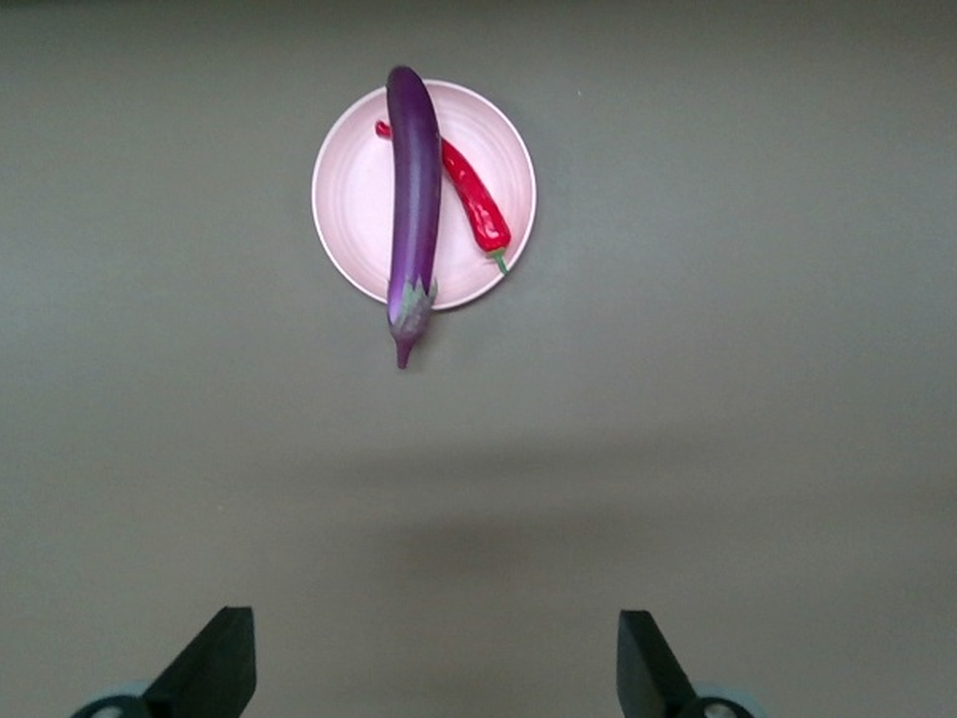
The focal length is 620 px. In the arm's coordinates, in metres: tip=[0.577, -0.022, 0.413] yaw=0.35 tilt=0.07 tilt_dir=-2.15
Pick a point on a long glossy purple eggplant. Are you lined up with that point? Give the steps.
Long glossy purple eggplant: at (416, 199)
Where the gripper would land: (491, 398)
Offset right in the image ≈ -0.057 m
Offset up in the image ≈ 0.172 m
Image right, in the arm's axes = (cos(yaw), sin(yaw)) = (cos(0.35), sin(0.35)) = (0.939, 0.343)
Image up, in the arm's axes = (-sin(yaw), cos(yaw)) = (-0.343, 0.939)
Move = offset right × image right + offset up × image up = -0.057 × (0.939, 0.343) + 0.172 × (-0.343, 0.939) = (-0.113, 0.142) m
Target = tip + move = (0.577, -0.022) + (-0.113, 0.142) = (0.464, 0.120) m
Length of the move = √((-0.113)² + 0.142²) = 0.181 m
Lined up (within 0.02 m)? 0.181 ≥ 0.02, so no
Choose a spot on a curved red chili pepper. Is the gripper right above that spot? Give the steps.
Curved red chili pepper: at (468, 188)
Where the gripper would land: (491, 398)
Offset right in the image ≈ -0.016 m
Offset up in the image ≈ 0.187 m
Image right, in the arm's axes = (cos(yaw), sin(yaw)) = (cos(0.35), sin(0.35)) = (0.939, 0.343)
Image up, in the arm's axes = (-sin(yaw), cos(yaw)) = (-0.343, 0.939)
Move = offset right × image right + offset up × image up = -0.016 × (0.939, 0.343) + 0.187 × (-0.343, 0.939) = (-0.079, 0.170) m
Target = tip + move = (0.577, -0.022) + (-0.079, 0.170) = (0.498, 0.148) m
Length of the move = √((-0.079)² + 0.170²) = 0.187 m
Lined up (within 0.02 m)? 0.187 ≥ 0.02, so no
